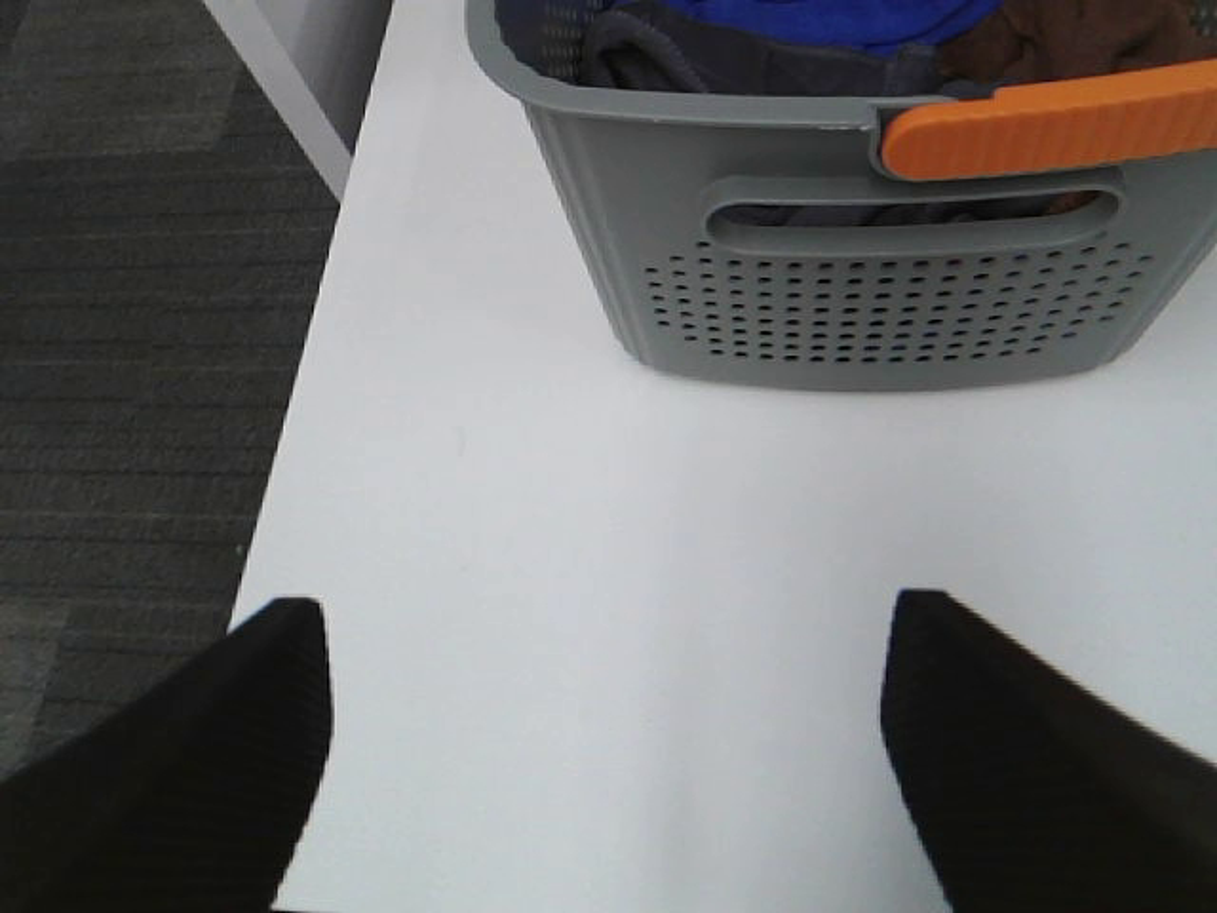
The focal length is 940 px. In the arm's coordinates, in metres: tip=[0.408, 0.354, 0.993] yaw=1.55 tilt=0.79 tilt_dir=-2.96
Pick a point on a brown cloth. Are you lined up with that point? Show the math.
Brown cloth: at (1037, 38)
Going straight down, the gripper lands at: (726, 768)
Error right in the picture: about 0.150 m
Error up in the picture: about 0.297 m
Picture right, in the arm's axes = (cos(yaw), sin(yaw)) = (cos(1.55), sin(1.55)) = (0.021, 1.000)
Picture up, in the arm's axes = (-sin(yaw), cos(yaw)) = (-1.000, 0.021)
Move = error right * picture right + error up * picture up = 0.150 * (0.021, 1.000) + 0.297 * (-1.000, 0.021) = (-0.294, 0.156) m
Goal = tip + move = (0.408, 0.354) + (-0.294, 0.156) = (0.114, 0.510) m
Length of the move = sqrt((-0.294)^2 + 0.156^2) = 0.333 m
Lined up (within 0.02 m)? 0.333 >= 0.02, so no
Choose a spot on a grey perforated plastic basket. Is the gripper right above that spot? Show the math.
Grey perforated plastic basket: at (712, 295)
Going straight down, the gripper lands at: (726, 768)
Error right in the picture: about 0.007 m
Error up in the picture: about 0.158 m
Picture right, in the arm's axes = (cos(yaw), sin(yaw)) = (cos(1.55), sin(1.55)) = (0.021, 1.000)
Picture up, in the arm's axes = (-sin(yaw), cos(yaw)) = (-1.000, 0.021)
Move = error right * picture right + error up * picture up = 0.007 * (0.021, 1.000) + 0.158 * (-1.000, 0.021) = (-0.158, 0.010) m
Goal = tip + move = (0.408, 0.354) + (-0.158, 0.010) = (0.250, 0.364) m
Length of the move = sqrt((-0.158)^2 + 0.010^2) = 0.158 m
Lined up (within 0.02 m)? 0.158 >= 0.02, so no
